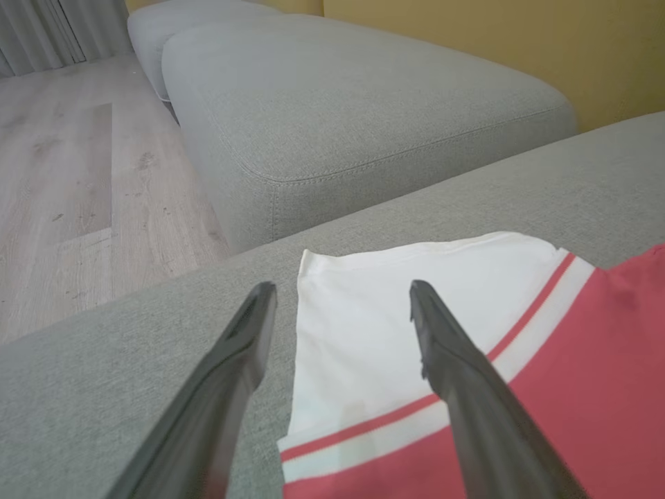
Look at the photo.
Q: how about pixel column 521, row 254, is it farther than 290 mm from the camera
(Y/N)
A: N
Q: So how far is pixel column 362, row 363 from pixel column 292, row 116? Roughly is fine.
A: 397 mm
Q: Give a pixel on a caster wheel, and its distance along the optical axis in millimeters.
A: no caster wheel in view
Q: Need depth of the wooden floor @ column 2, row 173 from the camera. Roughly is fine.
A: 1233 mm
